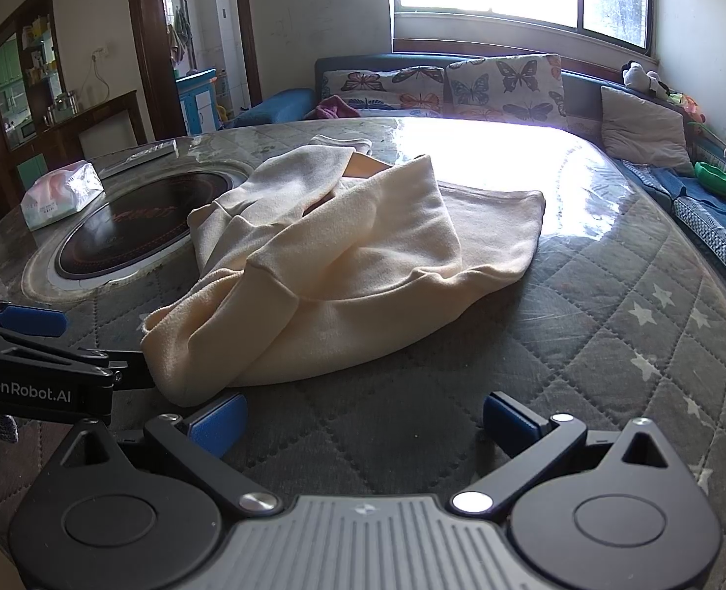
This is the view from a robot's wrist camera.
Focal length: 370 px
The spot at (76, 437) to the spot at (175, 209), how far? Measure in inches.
Approx. 13.8 in.

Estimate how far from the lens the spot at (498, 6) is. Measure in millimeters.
Approx. 1856 mm.

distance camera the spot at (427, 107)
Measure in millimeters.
Approx. 1577 mm.

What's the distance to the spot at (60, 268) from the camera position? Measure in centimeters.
Approx. 29.2 cm.

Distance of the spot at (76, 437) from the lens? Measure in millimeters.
Approx. 61 mm.

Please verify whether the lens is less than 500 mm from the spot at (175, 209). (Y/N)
Y.

